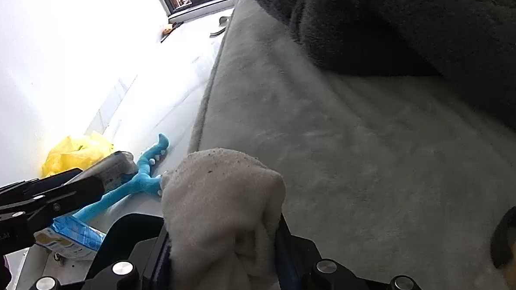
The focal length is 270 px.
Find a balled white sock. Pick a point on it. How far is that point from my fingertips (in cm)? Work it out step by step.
Where the fingertips would meet: pixel (227, 221), depth: about 12.9 cm
Balled white sock: pixel (225, 228), depth: about 8.6 cm
Ahead = object depth - fingertip depth = 8.6 - 12.9 = -4.3 cm
Right of the fingertips: about -0.1 cm
Down from the fingertips: about -1.0 cm
Straight-line distance = sqrt(ahead^2 + right^2 + down^2) = sqrt((-4.3)^2 + (-0.1)^2 + (-1.0)^2) = 4.4 cm
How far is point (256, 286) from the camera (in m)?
0.092
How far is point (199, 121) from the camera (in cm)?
31.0
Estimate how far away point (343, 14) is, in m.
0.211
